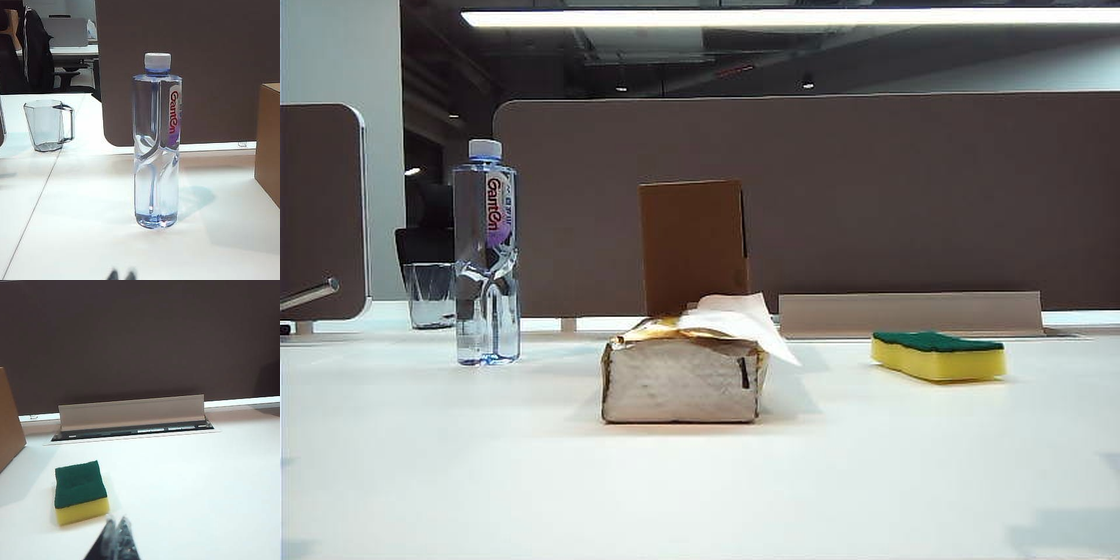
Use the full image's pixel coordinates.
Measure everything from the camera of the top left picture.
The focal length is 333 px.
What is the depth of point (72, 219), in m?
0.490
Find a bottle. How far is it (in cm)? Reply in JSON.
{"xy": [157, 141], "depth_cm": 42.3}
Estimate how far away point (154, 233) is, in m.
0.456
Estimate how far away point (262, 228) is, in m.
0.467
